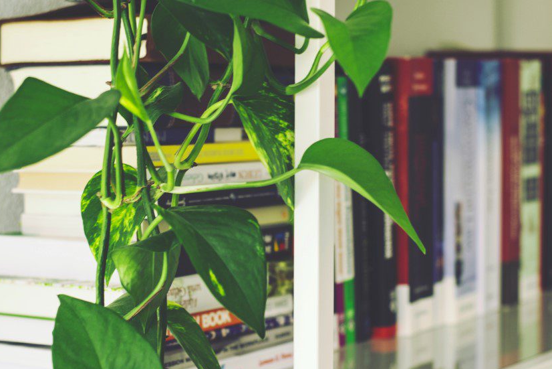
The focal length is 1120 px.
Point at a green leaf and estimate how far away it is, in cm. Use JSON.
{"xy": [226, 256], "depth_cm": 62.5}
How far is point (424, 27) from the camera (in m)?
1.18
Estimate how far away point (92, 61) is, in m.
0.79
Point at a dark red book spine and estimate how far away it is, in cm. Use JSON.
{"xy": [510, 179], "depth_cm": 109.7}
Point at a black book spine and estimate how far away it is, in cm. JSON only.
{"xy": [379, 218], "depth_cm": 96.6}
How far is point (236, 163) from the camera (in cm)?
86.0
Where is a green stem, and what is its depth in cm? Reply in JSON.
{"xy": [235, 184], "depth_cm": 65.6}
